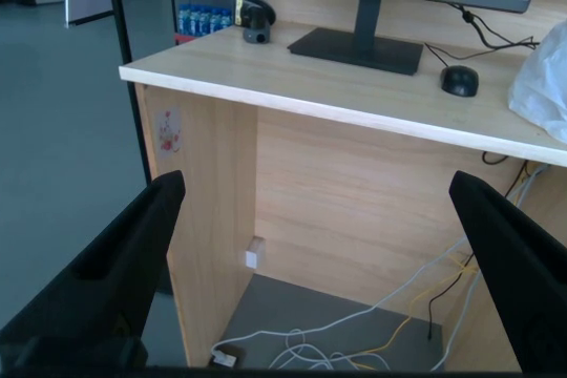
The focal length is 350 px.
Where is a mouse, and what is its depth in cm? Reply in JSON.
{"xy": [459, 78], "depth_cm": 51.2}
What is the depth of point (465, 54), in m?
0.717
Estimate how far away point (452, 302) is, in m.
1.151
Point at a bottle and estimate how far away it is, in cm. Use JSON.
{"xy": [195, 19], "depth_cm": 160.4}
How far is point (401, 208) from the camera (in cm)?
103.6
